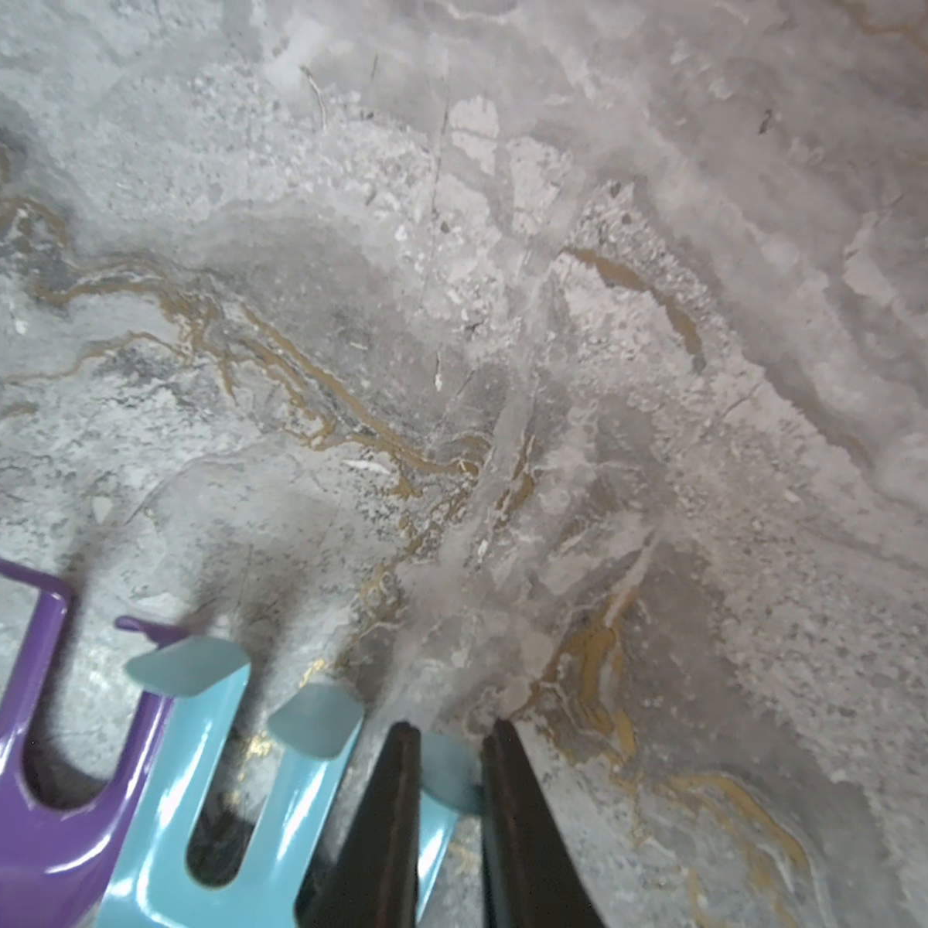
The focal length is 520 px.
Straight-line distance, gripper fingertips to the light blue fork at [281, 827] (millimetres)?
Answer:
51 millimetres
